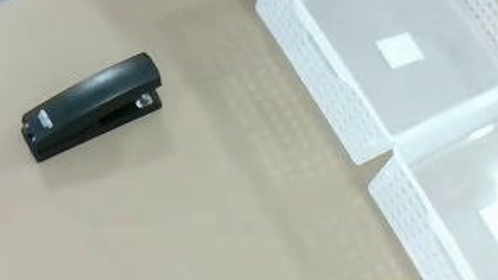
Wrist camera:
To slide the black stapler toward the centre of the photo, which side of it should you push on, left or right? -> Left
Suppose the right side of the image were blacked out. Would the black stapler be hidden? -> No
